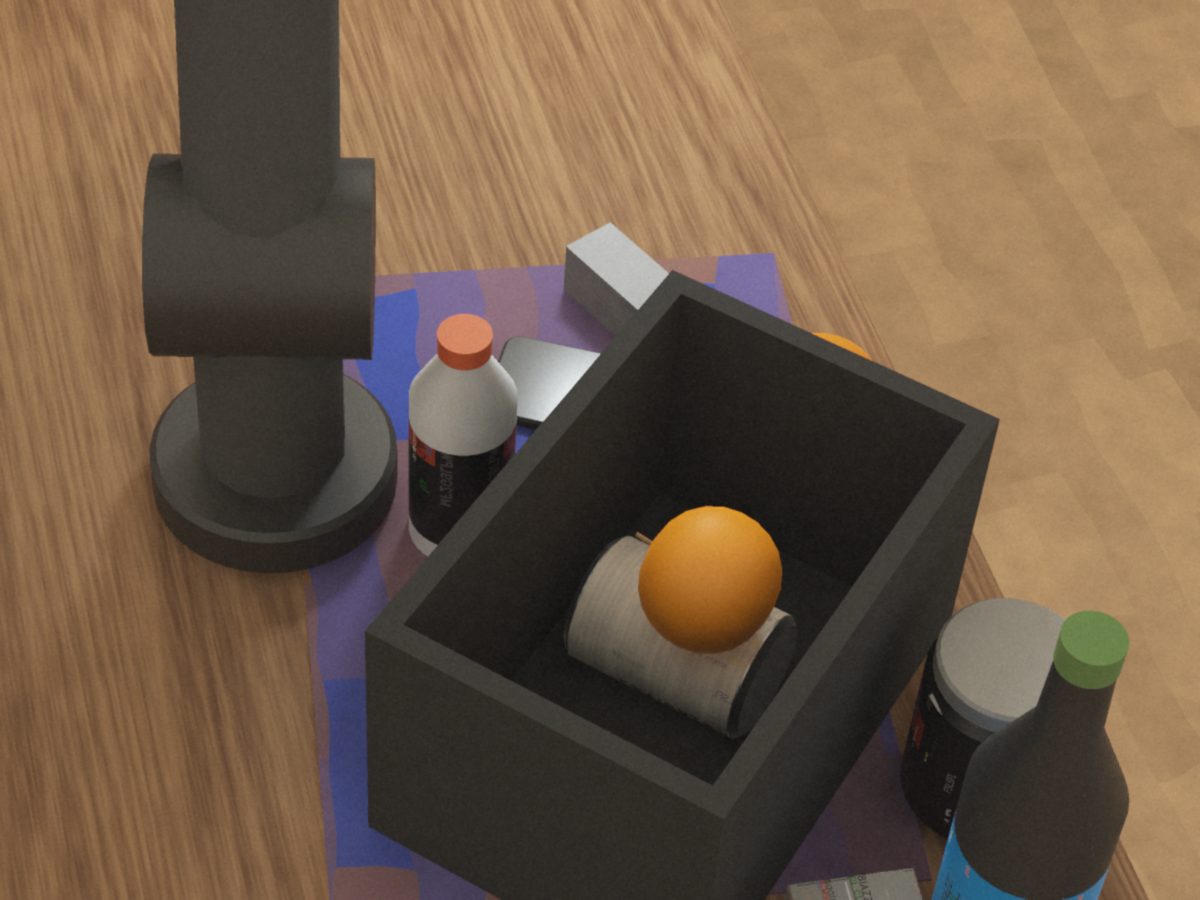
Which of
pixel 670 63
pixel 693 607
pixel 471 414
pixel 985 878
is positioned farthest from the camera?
pixel 670 63

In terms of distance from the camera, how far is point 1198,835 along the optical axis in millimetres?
2420

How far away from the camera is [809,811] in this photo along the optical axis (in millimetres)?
1425

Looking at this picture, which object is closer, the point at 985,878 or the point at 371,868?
the point at 985,878

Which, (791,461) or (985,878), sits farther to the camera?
(791,461)

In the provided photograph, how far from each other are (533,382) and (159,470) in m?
0.239

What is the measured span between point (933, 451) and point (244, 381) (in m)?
0.375

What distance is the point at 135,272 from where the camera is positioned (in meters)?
1.706

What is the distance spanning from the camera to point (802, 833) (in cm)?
143.4

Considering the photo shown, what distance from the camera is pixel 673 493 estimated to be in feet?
5.230

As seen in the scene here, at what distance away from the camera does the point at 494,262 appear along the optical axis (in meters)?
1.729

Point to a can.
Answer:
(664, 667)

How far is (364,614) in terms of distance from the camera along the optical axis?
153.2 cm

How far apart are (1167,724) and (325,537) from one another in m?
1.199

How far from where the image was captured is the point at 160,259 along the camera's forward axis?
139.9 centimetres

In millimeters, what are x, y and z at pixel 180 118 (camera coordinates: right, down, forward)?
(-217, -171, 1396)

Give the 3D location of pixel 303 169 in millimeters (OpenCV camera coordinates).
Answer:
(-152, -144, 1389)

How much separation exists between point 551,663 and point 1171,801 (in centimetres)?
109.5
